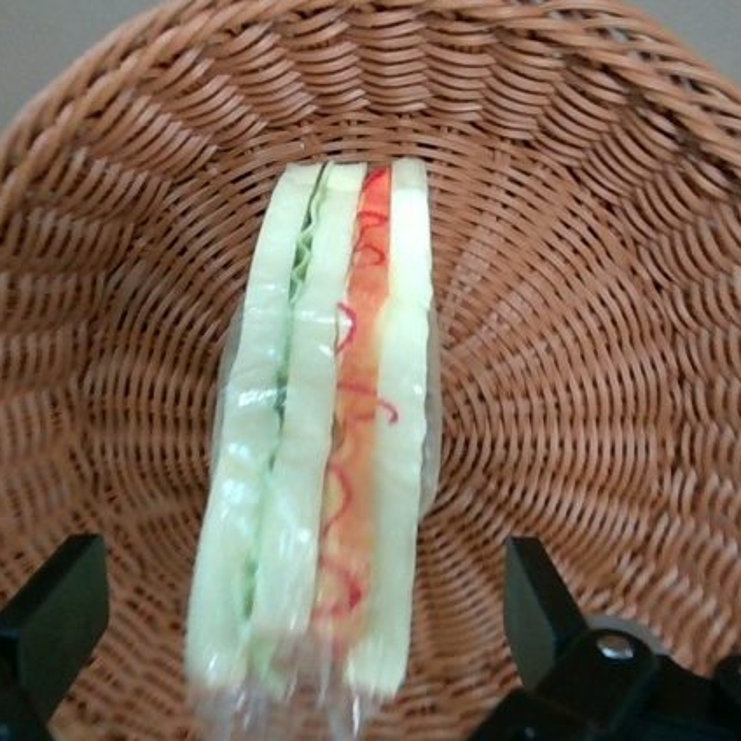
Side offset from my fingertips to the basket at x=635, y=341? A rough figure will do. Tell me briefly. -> Probably 11 cm right.
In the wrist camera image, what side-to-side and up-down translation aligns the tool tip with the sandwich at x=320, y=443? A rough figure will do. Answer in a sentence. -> 0 cm right and 3 cm up should do it.
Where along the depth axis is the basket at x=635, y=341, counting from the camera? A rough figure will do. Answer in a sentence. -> It's 24 cm away.
